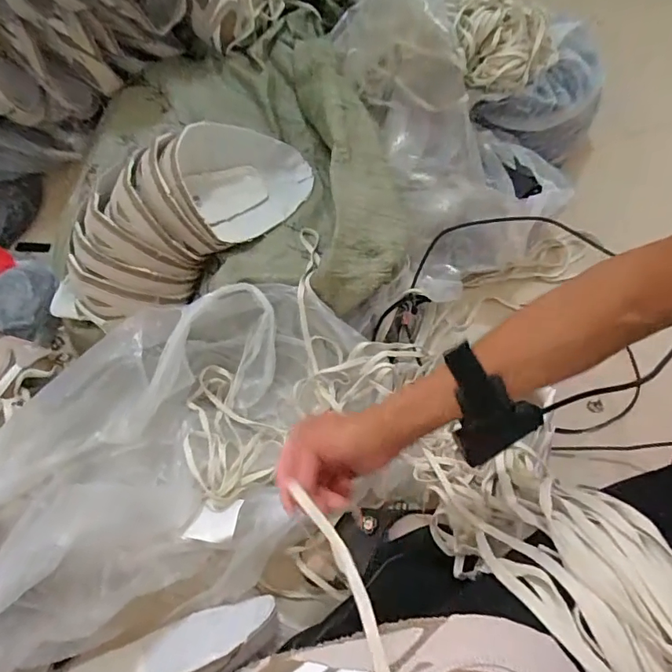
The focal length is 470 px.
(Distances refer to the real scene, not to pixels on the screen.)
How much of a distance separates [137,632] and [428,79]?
2.721 feet

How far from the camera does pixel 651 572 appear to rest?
259 mm

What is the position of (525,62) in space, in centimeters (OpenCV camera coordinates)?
(27.1, -39.1, 67.5)

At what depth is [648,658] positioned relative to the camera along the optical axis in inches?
9.51

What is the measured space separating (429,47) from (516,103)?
0.509ft

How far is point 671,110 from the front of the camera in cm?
89.1

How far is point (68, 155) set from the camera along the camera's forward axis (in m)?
0.866

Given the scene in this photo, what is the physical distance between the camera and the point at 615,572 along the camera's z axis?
266mm

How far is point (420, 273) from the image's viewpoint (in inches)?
27.31

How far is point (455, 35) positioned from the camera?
679mm

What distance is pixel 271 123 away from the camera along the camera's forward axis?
765 mm

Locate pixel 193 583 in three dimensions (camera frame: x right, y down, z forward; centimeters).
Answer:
(-17.2, 29.9, 57.1)

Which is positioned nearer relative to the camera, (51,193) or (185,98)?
(185,98)

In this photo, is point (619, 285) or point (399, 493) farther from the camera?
point (399, 493)

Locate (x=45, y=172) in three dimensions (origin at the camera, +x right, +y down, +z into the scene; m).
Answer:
(-0.524, -0.296, 0.854)

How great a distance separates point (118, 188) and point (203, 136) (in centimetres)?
15.3

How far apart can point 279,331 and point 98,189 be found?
11.27 inches

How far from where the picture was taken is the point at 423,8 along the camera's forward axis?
0.652m

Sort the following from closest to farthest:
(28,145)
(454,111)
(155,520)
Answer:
1. (155,520)
2. (454,111)
3. (28,145)

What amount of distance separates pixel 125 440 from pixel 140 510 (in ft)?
0.268

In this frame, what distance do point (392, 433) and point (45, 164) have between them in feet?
2.767

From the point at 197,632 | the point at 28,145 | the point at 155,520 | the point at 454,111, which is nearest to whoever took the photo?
the point at 155,520

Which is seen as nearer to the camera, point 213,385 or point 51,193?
point 213,385
